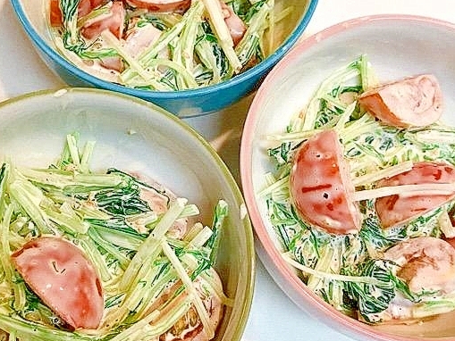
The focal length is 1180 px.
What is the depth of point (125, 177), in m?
0.469
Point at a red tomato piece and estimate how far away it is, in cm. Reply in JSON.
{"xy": [324, 185], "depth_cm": 45.7}
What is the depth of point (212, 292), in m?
0.454
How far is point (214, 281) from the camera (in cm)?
45.7
